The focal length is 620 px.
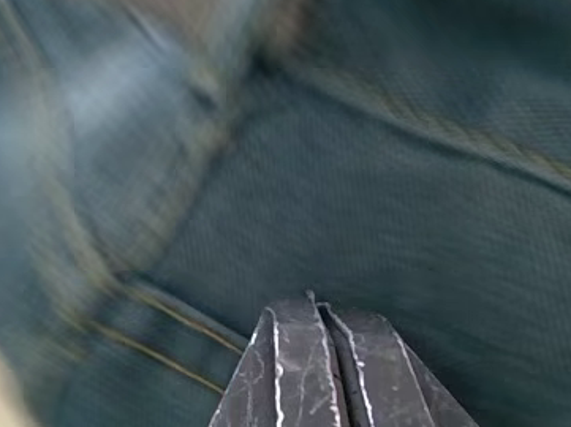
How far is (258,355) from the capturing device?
0.077 meters

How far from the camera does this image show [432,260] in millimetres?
100

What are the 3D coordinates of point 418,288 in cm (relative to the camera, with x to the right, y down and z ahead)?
(2.1, 1.2, 10.0)

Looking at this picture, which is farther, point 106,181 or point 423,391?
point 106,181

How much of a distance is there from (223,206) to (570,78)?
63 millimetres

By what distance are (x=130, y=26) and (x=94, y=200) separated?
4.1cm

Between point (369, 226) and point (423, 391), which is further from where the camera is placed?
point (369, 226)

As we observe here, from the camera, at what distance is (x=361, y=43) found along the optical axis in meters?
0.111

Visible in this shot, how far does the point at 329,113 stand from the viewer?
11.0 centimetres

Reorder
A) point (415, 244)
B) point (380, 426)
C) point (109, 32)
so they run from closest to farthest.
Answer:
1. point (380, 426)
2. point (415, 244)
3. point (109, 32)

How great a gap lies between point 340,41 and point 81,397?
80 millimetres

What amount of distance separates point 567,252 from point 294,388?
5.3 centimetres

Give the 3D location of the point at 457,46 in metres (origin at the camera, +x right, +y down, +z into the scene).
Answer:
(0.030, -0.029, 0.109)

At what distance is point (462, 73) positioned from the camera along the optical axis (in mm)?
108

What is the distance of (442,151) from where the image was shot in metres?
0.104

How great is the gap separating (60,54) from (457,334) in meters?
0.114

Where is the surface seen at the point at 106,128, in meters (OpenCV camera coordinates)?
(-0.037, -0.017, 0.130)

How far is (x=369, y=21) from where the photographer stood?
11.0cm

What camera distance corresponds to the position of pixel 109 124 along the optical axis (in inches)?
5.12

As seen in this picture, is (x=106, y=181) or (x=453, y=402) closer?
(x=453, y=402)

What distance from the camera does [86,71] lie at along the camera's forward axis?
144mm

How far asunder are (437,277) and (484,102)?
3.1 cm

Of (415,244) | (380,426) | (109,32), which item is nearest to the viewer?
(380,426)
